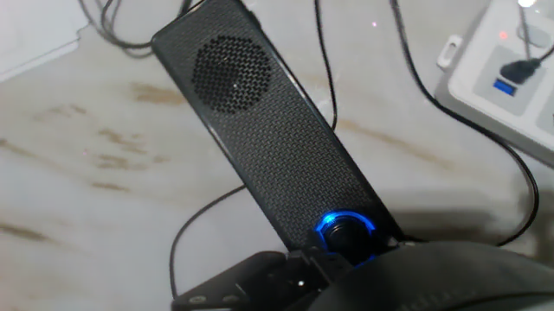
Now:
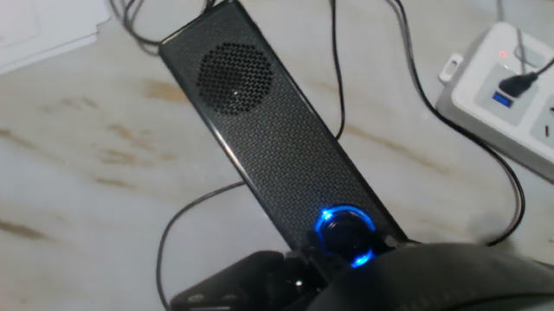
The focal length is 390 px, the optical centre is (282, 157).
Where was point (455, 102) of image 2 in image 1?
[453, 93]
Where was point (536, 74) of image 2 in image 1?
[538, 60]
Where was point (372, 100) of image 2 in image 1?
[366, 92]
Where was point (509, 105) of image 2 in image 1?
[512, 93]
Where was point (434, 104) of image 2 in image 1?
[433, 93]
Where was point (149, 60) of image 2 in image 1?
[134, 64]
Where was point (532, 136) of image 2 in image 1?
[538, 127]
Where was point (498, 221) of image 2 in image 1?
[504, 215]
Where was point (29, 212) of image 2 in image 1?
[31, 220]
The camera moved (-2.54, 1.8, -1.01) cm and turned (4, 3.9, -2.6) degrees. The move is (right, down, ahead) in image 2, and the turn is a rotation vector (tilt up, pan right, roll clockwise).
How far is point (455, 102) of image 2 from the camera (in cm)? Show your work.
Same point in image 1: (453, 93)
Lens distortion: small
Without the rotation = (453, 93) rotated by (-4, -3.9, 2.6) degrees = (423, 129)
Shift in x = 423 - 455 = -32 px
Pixels from centre = 423 - 282 = 141 px
Depth = (focal length * move right - pixels from centre * move ahead) / shift = (390 * (-2.54) - 141 * (-1.01)) / (-32) = (-990.6 - (-142.41)) / (-32) = -848.19 / (-32) = 26.5 cm
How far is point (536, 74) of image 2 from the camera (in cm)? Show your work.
Same point in image 1: (538, 60)
Lens distortion: small
Without the rotation = (538, 60) rotated by (-4, -3.9, 2.6) degrees = (502, 102)
Shift in x = 502 - 536 = -34 px
Pixels from centre = 502 - 282 = 220 px
Depth = (focal length * move right - pixels from centre * move ahead) / shift = (390 * (-2.54) - 220 * (-1.01)) / (-34) = (-990.6 - (-222.2)) / (-34) = -768.4 / (-34) = 22.6 cm
